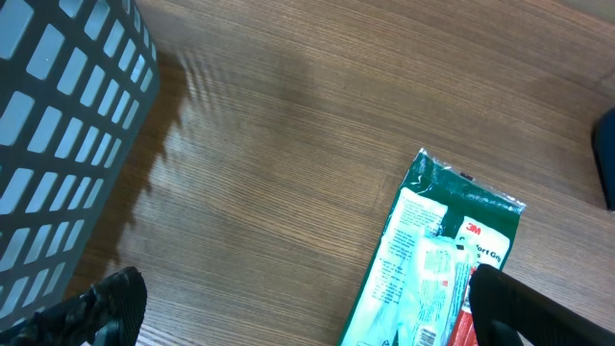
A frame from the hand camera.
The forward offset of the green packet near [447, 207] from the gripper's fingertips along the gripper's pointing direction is 20.5 cm.
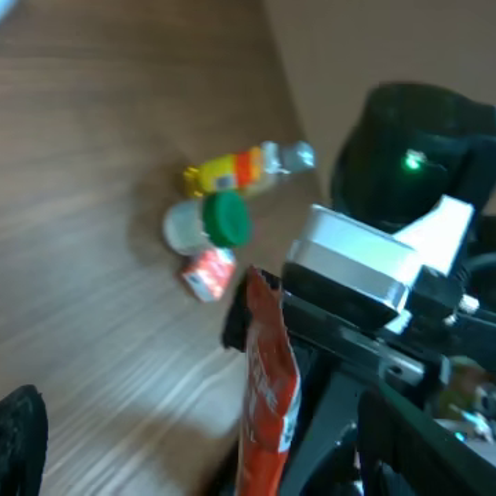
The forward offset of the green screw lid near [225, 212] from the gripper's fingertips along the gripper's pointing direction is 39.3 cm.
